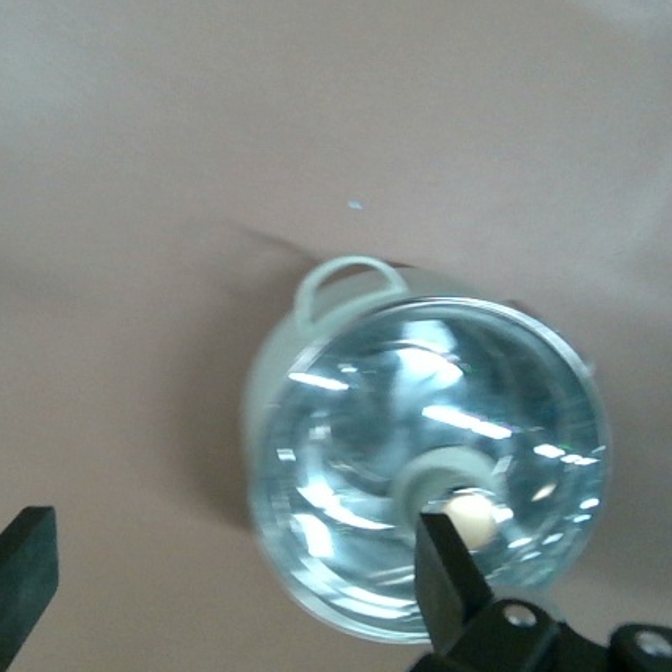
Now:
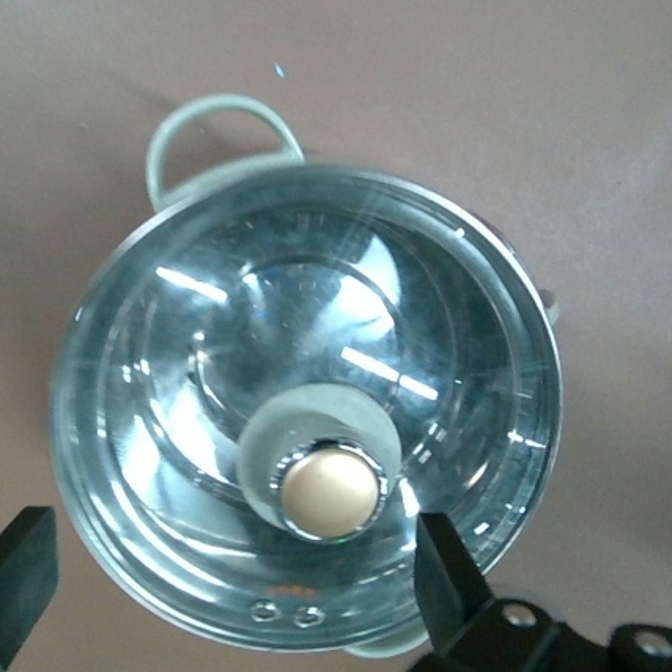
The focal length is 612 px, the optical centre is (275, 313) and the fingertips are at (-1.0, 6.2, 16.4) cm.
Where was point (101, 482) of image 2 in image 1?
[296, 546]
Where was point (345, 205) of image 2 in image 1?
[438, 319]
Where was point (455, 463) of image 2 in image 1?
[525, 484]
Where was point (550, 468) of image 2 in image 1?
[606, 485]
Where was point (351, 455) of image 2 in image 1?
[472, 494]
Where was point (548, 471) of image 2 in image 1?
[604, 487]
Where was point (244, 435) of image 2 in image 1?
[393, 490]
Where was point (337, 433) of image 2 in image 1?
[460, 480]
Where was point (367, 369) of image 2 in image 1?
[464, 428]
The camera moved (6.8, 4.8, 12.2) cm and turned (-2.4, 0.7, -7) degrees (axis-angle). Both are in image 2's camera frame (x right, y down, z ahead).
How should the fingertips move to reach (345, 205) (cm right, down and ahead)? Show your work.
Match in image 1: (438, 319)
Lens distortion: small
Without the rotation = (438, 319) rotated by (2.4, -0.7, 7) degrees = (430, 313)
Parallax in y = 313 - 205 = 108 px
Pixels from centre = 313 - 313 = 0 px
Depth = (focal length × move down - pixels from centre × move ahead) / parallax = (612 × 4.8 - 0 × 12.2) / 108 = (2937.6 - 0) / 108 = 2937.6 / 108 = 27.2 cm
Right of the camera = (x - centre x) × depth / focal length = (345 - 275) × 27.2 / 612 = 3.1 cm
Down from the camera = (y - centre y) × depth / focal length = (205 - 313) × 27.2 / 612 = -4.8 cm
Offset = (right, down, depth) - fingertips = (3.1, -4.8, 27.2) - (-1.0, 6.2, 16.4) = (4.1, -11.0, 10.8) cm
Would the fingertips close on that exact spot? no
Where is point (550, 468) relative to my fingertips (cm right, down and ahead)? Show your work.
Match in image 1: (606, 485)
Lens distortion: small, but the point shifts too little to triangulate reliably
Estimated depth ≈ 29.5 cm
Right of the camera = (x - centre x) × depth / focal length = (550 - 275) × 29.5 / 612 = 13.3 cm
Down from the camera = (y - centre y) × depth / focal length = (468 - 313) × 29.5 / 612 = 7.5 cm
Offset = (right, down, depth) - fingertips = (13.3, 7.5, 29.5) - (-1.0, 6.2, 16.4) = (14.3, 1.3, 13.1) cm
Would the fingertips close on that exact spot? no
